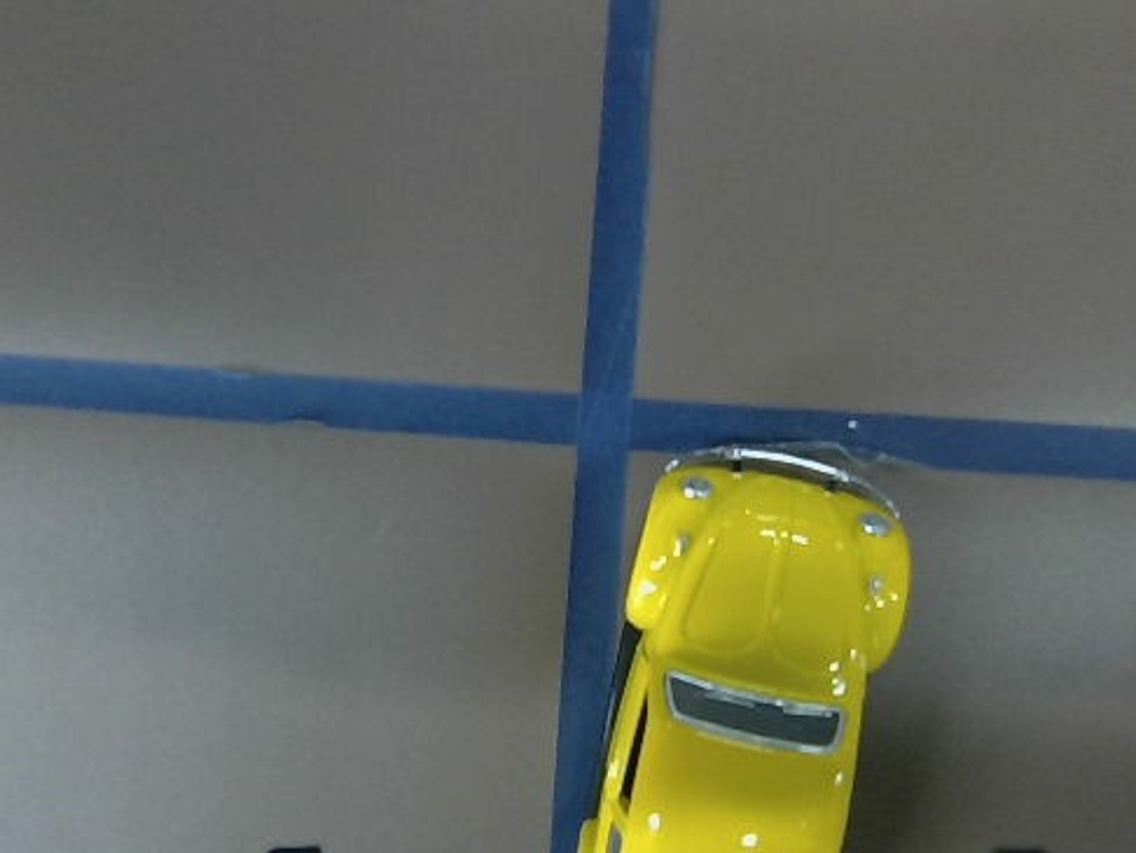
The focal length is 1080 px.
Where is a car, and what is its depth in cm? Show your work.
Pixel: (770, 587)
Endpoints: (607, 725), (853, 773)
Size in the image = sqrt((853 - 607)^2 + (773 - 725)^2) = 251 px
True size: about 4.3 cm
Depth = focal length * true size / size in the image = 1080 * 4.3 / 251 = 18.5 cm
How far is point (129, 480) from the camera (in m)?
0.218
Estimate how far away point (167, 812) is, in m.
0.223
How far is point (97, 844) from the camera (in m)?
0.225
